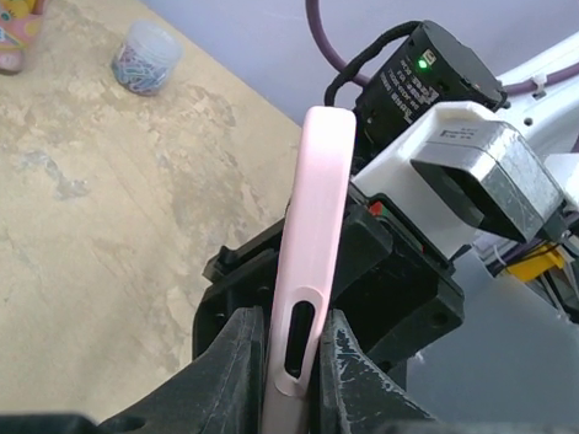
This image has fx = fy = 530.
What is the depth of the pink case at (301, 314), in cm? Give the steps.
True size ≈ 1.2 cm
Opposite edges: (272, 309), (325, 318)
Apparent size = sqrt((325 - 272)^2 + (318 - 309)^2) = 54 px
Distance = focal length * true size / apparent size = 530 * 1.2 / 54 = 11.8 cm
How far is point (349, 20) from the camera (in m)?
0.693
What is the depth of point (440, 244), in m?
0.225
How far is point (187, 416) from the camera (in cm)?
7.5
